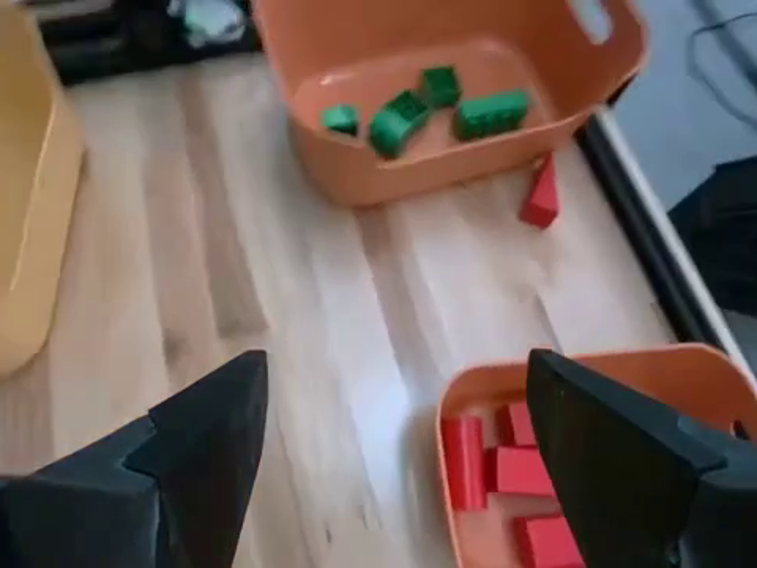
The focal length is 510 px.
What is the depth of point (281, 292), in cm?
42.0
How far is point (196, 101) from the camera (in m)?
0.490
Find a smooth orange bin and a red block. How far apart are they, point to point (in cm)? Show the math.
Smooth orange bin: pixel (349, 48), depth: about 48.2 cm
Red block: pixel (461, 428), depth: about 35.2 cm
Difference in the image plane: about 33.2 cm
Depth difference = 48.2 - 35.2 = 13.0 cm
Straight-line distance = sqrt(difference in the image plane^2 + depth difference^2) = sqrt(33.2^2 + 13.0^2) = 35.7 cm
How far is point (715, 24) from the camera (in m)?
1.740
